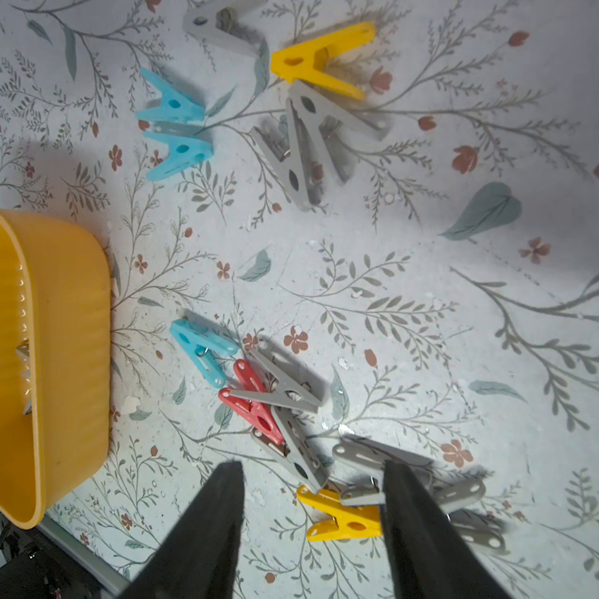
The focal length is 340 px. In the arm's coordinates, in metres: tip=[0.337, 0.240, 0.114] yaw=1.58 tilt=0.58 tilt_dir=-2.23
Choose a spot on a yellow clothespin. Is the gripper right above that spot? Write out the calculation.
Yellow clothespin: at (353, 522)
Going straight down, the gripper lands at: (397, 373)
Offset right in the image ≈ -0.022 m
Offset up in the image ≈ -0.090 m
Image right, in the arm's axes = (cos(yaw), sin(yaw)) = (cos(1.58), sin(1.58)) = (-0.009, 1.000)
Image up, in the arm's axes = (-sin(yaw), cos(yaw)) = (-1.000, -0.009)
Move = offset right × image right + offset up × image up = -0.022 × (-0.009, 1.000) + (-0.090) × (-1.000, -0.009) = (0.090, -0.021) m
Goal = tip + move = (0.337, 0.240) + (0.090, -0.021) = (0.427, 0.219) m
Length of the move = √(0.090² + (-0.021)²) = 0.092 m
Lined up (within 0.02 m)? 0.092 ≥ 0.02, so no
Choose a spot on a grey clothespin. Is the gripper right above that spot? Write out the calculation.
Grey clothespin: at (213, 34)
Going straight down, the gripper lands at: (397, 373)
Offset right in the image ≈ -0.107 m
Offset up in the image ≈ 0.178 m
Image right, in the arm's axes = (cos(yaw), sin(yaw)) = (cos(1.58), sin(1.58)) = (-0.009, 1.000)
Image up, in the arm's axes = (-sin(yaw), cos(yaw)) = (-1.000, -0.009)
Move = offset right × image right + offset up × image up = -0.107 × (-0.009, 1.000) + 0.178 × (-1.000, -0.009) = (-0.177, -0.109) m
Goal = tip + move = (0.337, 0.240) + (-0.177, -0.109) = (0.160, 0.131) m
Length of the move = √((-0.177)² + (-0.109)²) = 0.208 m
Lined up (within 0.02 m)? 0.208 ≥ 0.02, so no
